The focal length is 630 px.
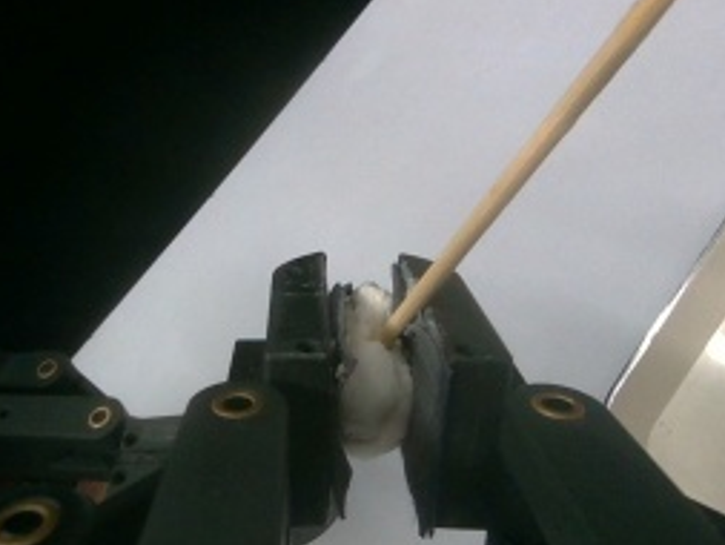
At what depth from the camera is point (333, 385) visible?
83 millimetres

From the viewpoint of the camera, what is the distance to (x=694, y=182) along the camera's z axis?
23.2 centimetres

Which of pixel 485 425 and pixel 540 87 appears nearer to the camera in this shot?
pixel 485 425

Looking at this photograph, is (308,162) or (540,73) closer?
(540,73)

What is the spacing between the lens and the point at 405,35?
40.2 centimetres

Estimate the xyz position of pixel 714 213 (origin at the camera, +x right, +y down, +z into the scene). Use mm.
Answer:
(118, -20, 222)

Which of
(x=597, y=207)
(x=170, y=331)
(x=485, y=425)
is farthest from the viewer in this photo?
(x=170, y=331)

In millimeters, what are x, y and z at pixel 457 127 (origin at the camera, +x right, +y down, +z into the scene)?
(47, -73, 322)

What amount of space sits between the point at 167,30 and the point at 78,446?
471 mm

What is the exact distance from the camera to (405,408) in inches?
3.64

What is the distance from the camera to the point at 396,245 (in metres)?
0.30

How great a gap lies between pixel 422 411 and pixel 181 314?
11.86 inches

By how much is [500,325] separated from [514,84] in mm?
137

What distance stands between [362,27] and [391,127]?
0.13m

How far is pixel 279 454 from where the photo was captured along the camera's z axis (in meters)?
0.06

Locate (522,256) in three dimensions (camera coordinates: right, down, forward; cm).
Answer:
(6.3, -0.6, 25.4)

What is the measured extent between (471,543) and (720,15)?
0.760 ft

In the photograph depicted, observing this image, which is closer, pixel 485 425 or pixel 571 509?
pixel 571 509

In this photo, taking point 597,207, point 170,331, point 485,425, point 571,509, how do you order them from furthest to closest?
point 170,331 → point 597,207 → point 485,425 → point 571,509

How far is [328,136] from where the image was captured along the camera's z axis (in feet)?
1.27

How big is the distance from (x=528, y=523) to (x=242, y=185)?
0.37 m

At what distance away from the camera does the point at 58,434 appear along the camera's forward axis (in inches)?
5.27

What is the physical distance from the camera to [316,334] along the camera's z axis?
82 millimetres
